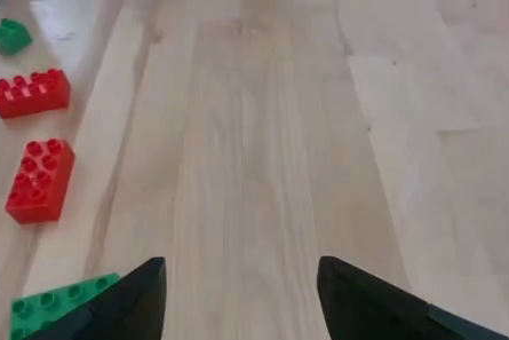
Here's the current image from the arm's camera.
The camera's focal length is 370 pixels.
<question>Estimate how far from the lens the green block @ (x=37, y=309) is. Use centimetres. Number only.</question>
<answer>20.4</answer>
<question>How wide should I open the fingers to get around the red block @ (x=37, y=195)? Use centimetres. Number only.</question>
<answer>3.6</answer>
<question>How much distance separates the camera from the red block @ (x=37, y=195)? Use centimetres. Number only.</question>
<answer>25.5</answer>
